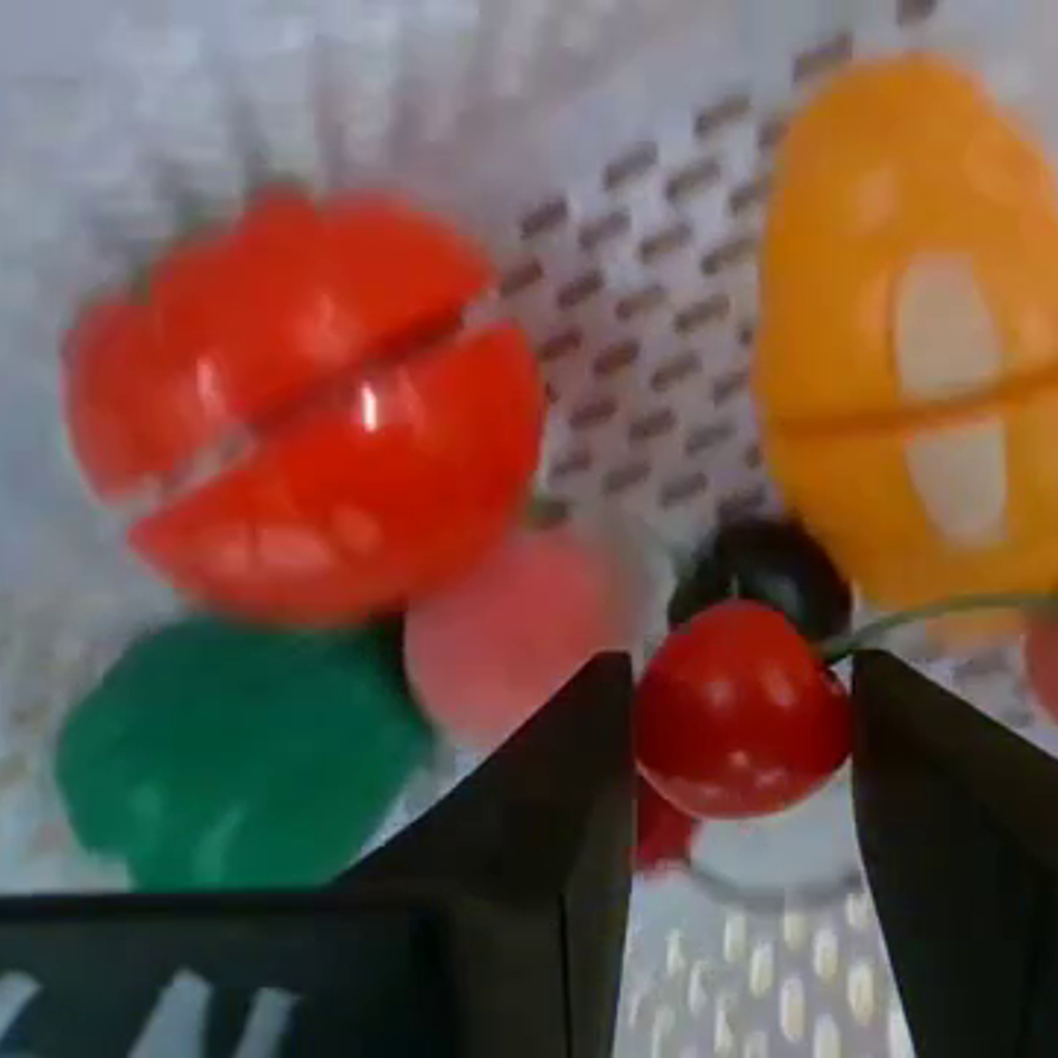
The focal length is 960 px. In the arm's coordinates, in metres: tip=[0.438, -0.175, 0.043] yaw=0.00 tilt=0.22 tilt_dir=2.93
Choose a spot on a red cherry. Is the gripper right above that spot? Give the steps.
Red cherry: at (745, 709)
Going straight down, the gripper lands at: (755, 694)
Error right in the image: about 0.000 m
Error up in the image: about 0.005 m
Image right, in the arm's axes = (cos(yaw), sin(yaw)) = (cos(0.00), sin(0.00)) = (1.000, 0.000)
Image up, in the arm's axes = (-sin(yaw), cos(yaw)) = (0.000, 1.000)
Move = error right * image right + error up * image up = 0.000 * (1.000, 0.000) + 0.005 * (0.000, 1.000) = (0.000, 0.005) m
New position = tip + move = (0.438, -0.175) + (0.000, 0.005) = (0.438, -0.170) m
Length of the move = sqrt(0.000^2 + 0.005^2) = 0.005 m
Lined up (within 0.02 m)? 0.005 < 0.02, so yes
